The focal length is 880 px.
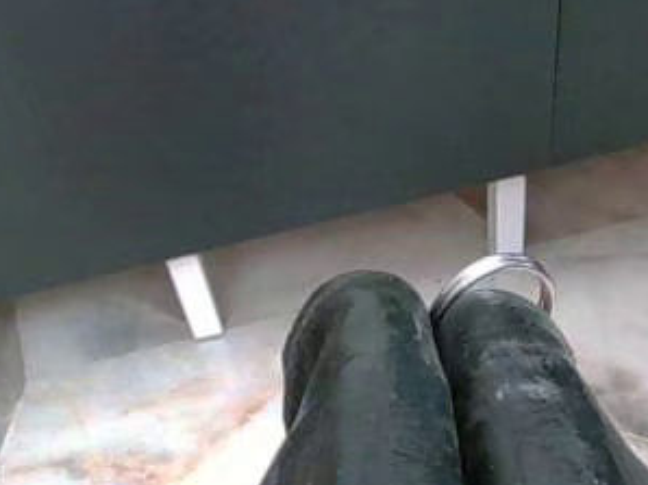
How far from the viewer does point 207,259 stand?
118.6 cm

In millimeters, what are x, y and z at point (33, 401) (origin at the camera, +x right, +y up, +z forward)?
(-345, -188, 1037)

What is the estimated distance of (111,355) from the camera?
108.0 centimetres

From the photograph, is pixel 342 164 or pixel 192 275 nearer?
pixel 342 164

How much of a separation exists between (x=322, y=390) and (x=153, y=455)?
3.088 feet

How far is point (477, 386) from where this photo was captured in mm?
72

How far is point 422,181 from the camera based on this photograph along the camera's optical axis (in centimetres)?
90.2

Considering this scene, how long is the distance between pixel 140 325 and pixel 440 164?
45.4 centimetres

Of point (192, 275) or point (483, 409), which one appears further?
point (192, 275)

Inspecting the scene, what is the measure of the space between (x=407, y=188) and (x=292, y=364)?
0.83 meters

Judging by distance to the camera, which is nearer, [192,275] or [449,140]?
[449,140]

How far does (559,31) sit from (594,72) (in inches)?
2.61

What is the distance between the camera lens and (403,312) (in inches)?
3.13

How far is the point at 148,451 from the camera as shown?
967 millimetres

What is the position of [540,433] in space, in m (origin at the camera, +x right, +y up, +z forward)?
(0.016, -0.014, 0.063)

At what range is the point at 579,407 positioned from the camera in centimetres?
6.7

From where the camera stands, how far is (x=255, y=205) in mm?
872

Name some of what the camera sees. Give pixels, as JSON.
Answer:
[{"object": "silver key ring", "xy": [494, 268]}]
